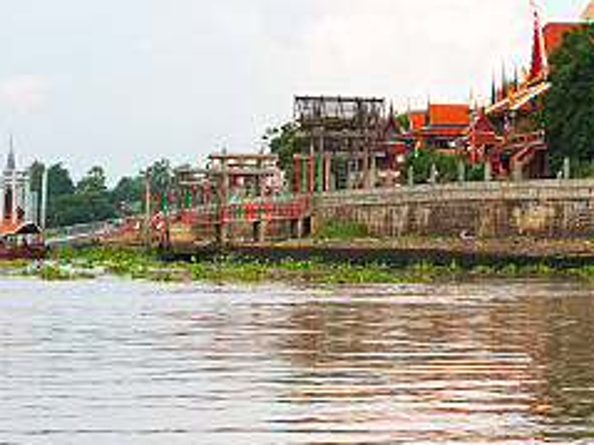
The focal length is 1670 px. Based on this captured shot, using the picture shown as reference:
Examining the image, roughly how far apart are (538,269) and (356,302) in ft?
81.1

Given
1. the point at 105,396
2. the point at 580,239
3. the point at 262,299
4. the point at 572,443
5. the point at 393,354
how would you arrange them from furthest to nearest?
1. the point at 580,239
2. the point at 262,299
3. the point at 393,354
4. the point at 105,396
5. the point at 572,443

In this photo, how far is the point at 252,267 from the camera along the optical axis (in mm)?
64070

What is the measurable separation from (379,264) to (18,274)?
14.1 meters

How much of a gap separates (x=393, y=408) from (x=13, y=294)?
30.0 m

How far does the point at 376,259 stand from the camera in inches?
2709

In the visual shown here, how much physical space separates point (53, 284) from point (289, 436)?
40.7 meters

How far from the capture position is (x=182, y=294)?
42196 millimetres

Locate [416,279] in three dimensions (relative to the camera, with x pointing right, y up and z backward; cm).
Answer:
(373, -179, -5207)

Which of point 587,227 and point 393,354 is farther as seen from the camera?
point 587,227

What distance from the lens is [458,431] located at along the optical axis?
42.0 ft

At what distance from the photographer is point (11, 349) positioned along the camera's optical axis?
22697mm

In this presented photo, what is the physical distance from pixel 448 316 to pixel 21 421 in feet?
54.3

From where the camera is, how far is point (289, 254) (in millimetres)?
76189

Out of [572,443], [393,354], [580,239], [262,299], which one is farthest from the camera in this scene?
[580,239]

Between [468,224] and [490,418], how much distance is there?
2302 inches

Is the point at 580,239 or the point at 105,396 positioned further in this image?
the point at 580,239

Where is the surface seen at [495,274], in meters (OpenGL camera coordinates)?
(6.84, -1.81, -57.25)

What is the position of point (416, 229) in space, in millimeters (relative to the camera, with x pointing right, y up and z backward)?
(5487, -351, -76659)

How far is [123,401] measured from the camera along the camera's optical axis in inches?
610

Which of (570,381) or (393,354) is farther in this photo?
(393,354)

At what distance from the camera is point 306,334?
2491cm

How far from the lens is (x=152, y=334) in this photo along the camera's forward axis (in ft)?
84.7
